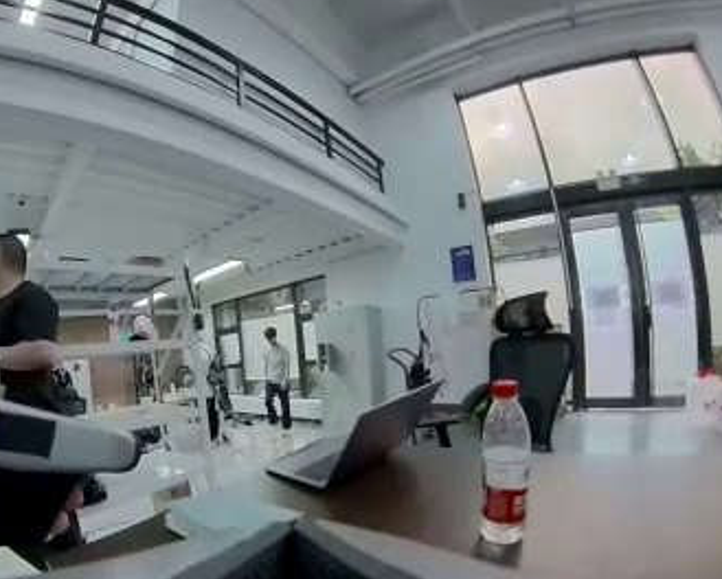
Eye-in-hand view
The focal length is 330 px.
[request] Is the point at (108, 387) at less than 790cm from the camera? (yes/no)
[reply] Yes
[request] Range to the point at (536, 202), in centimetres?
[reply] Approximately 407.0cm
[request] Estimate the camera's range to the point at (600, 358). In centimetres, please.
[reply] Approximately 354.8cm
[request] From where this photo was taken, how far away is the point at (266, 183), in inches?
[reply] Approximately 96.8in
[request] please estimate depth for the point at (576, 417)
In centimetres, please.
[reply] Approximately 342.4cm
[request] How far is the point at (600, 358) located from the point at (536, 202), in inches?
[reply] Approximately 78.7in
